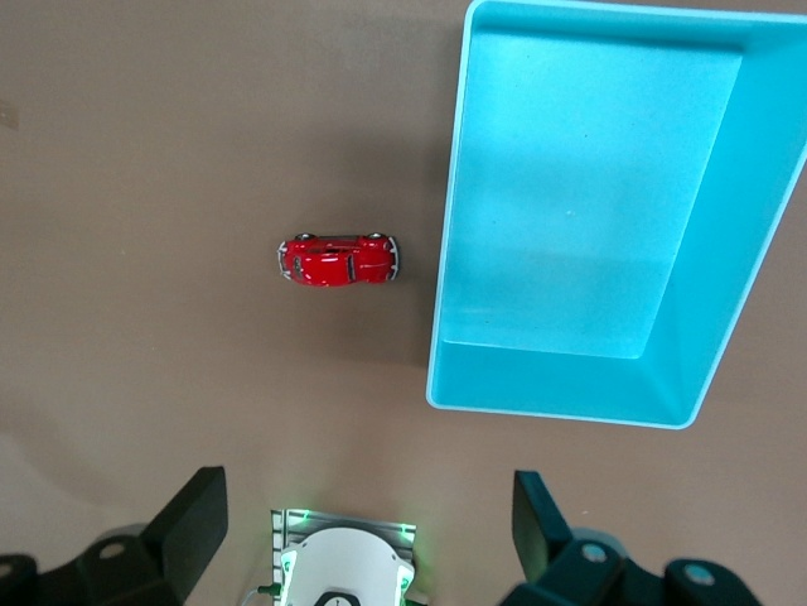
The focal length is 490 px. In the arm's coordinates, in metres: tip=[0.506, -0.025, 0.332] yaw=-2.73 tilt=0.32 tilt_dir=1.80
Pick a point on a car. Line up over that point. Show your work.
Car: pixel (312, 259)
Spot straight below the gripper: (412, 218)
Error right in the picture ≈ -0.093 m
Error up in the picture ≈ -0.029 m
Picture right, in the arm's axes = (cos(yaw), sin(yaw)) = (cos(-2.73), sin(-2.73)) = (-0.916, -0.400)
Picture up, in the arm's axes = (-sin(yaw), cos(yaw)) = (0.400, -0.916)
Move = error right · picture right + error up · picture up = -0.093 · (-0.916, -0.400) + (-0.029) · (0.400, -0.916) = (0.074, 0.064) m
Target = tip + move = (0.506, -0.025) + (0.074, 0.064) = (0.580, 0.039) m
Length of the move = √(0.074² + 0.064²) = 0.098 m
Lined up before the move (within 0.02 m)? 0.098 ≥ 0.02, so no
